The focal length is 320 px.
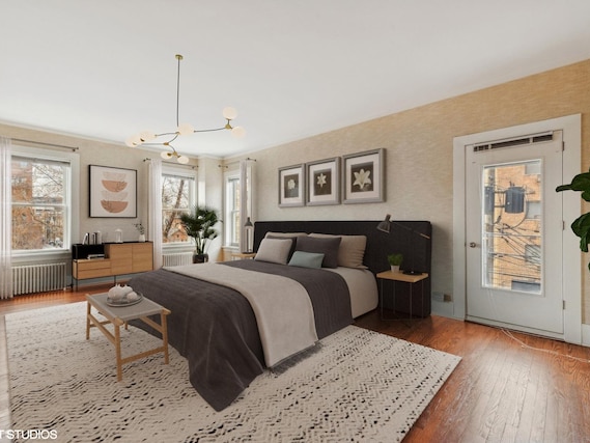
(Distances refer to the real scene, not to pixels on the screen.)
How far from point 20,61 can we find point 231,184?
13.4 feet

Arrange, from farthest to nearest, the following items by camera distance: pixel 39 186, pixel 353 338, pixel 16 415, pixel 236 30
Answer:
1. pixel 39 186
2. pixel 353 338
3. pixel 236 30
4. pixel 16 415

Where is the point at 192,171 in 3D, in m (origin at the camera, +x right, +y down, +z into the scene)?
(-2.21, -1.07, 6.81)

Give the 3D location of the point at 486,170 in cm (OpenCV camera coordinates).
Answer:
(207, -55, 339)

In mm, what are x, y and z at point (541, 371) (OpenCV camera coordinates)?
(1911, 1165, 2429)

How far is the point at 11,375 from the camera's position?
2410 millimetres

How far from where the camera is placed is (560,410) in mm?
1981

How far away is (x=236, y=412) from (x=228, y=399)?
11 cm

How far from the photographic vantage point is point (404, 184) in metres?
4.00

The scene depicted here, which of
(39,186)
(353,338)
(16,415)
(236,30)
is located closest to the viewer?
(16,415)

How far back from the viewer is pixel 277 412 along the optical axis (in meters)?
1.98

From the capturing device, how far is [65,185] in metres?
5.32

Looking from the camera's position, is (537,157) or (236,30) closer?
(236,30)

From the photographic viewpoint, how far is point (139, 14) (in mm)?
2370

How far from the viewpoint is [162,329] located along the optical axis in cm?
260

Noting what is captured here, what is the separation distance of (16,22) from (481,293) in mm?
4895

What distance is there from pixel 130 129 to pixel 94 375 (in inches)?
150

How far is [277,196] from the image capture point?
5.71 m

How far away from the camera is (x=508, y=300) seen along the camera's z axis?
3264mm

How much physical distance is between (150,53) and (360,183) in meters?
2.89

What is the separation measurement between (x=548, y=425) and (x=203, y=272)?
2993mm

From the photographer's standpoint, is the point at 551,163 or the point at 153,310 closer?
the point at 153,310

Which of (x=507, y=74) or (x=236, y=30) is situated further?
(x=507, y=74)
